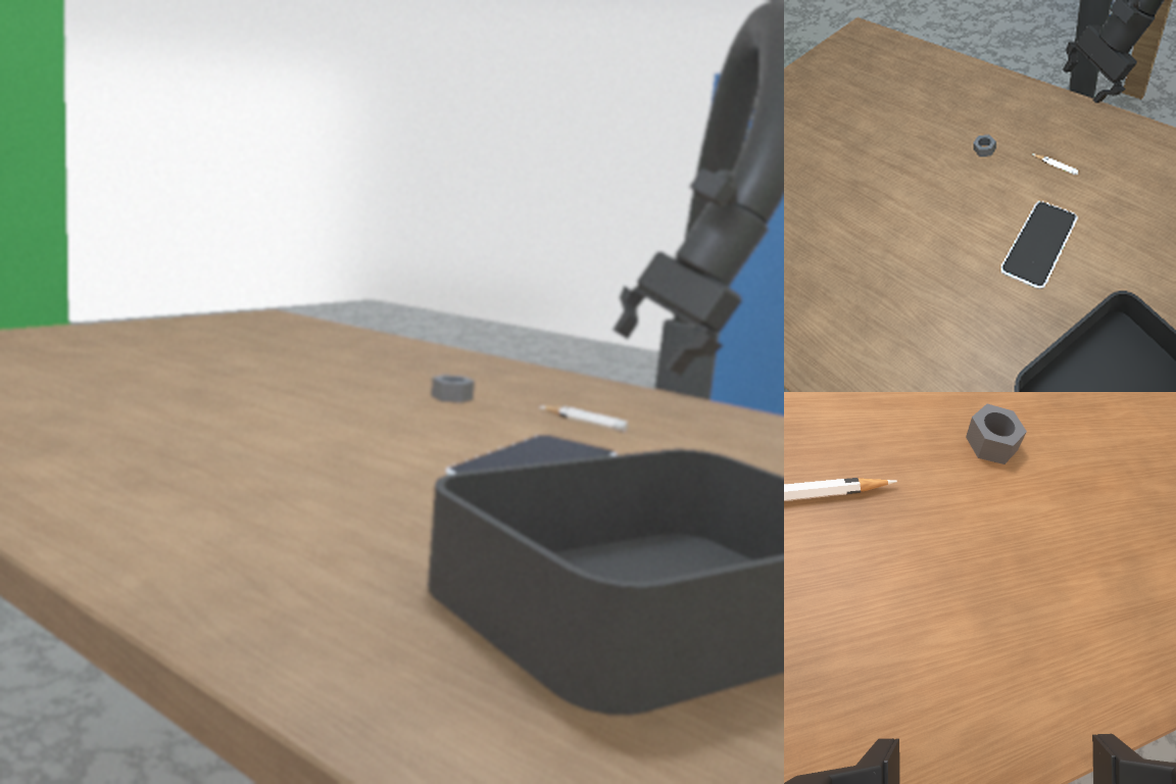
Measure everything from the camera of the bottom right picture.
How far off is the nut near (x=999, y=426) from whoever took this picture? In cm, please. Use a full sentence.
The depth of the nut near (x=999, y=426) is 30.8 cm.

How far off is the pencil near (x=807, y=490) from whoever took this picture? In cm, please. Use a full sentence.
The depth of the pencil near (x=807, y=490) is 23.5 cm.

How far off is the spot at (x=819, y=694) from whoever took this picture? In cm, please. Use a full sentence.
The depth of the spot at (x=819, y=694) is 19.7 cm.

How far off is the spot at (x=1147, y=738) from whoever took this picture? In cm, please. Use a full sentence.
The depth of the spot at (x=1147, y=738) is 23.6 cm.

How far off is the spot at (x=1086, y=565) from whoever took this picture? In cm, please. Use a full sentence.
The depth of the spot at (x=1086, y=565) is 28.1 cm.

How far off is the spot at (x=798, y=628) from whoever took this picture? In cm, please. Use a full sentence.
The depth of the spot at (x=798, y=628) is 20.8 cm.

